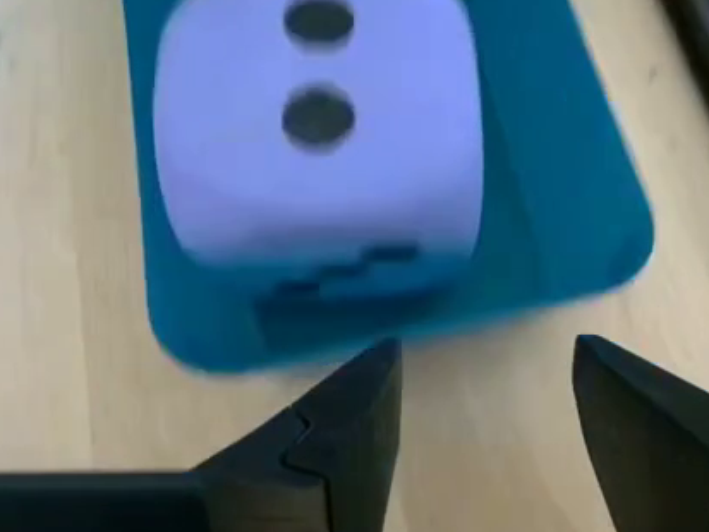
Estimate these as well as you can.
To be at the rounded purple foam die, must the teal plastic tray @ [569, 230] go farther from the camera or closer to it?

Closer

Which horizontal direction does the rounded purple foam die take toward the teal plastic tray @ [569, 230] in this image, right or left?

Right

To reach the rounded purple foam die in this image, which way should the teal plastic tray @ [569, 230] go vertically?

Up

